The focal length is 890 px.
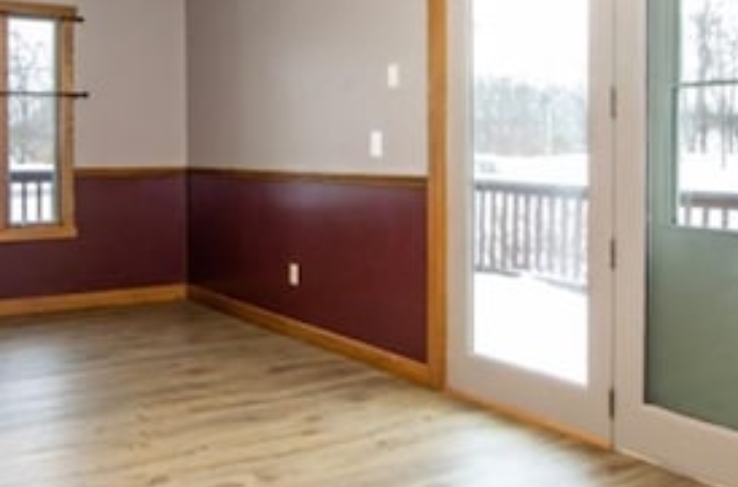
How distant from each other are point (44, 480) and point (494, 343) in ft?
6.09

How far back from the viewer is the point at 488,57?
12.0 feet

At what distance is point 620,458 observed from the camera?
3181 millimetres

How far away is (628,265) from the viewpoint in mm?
3145

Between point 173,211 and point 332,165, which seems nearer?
point 332,165

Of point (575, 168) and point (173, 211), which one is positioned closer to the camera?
point (575, 168)

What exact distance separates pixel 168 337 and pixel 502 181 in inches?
91.5

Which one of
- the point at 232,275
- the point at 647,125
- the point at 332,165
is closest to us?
the point at 647,125

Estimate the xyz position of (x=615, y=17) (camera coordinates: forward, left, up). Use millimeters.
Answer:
(3071, -851, 790)

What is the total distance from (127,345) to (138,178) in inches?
65.3

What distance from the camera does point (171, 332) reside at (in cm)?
521

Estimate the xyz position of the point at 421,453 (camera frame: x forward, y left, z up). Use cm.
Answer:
(324, -18, -74)

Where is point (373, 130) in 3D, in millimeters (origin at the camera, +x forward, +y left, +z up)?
(4374, -15, 568)

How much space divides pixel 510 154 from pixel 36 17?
3584mm

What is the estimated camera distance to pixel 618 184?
3141mm

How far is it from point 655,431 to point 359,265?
72.8 inches

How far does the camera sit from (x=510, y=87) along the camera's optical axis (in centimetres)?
359

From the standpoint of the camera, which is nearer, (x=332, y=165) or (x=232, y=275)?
(x=332, y=165)

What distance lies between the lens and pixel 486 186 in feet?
12.4

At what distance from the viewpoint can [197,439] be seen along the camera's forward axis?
11.0 ft

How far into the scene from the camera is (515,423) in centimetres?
358

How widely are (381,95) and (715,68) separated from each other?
1.79 meters

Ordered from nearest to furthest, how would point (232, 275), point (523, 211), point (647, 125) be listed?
point (647, 125), point (523, 211), point (232, 275)
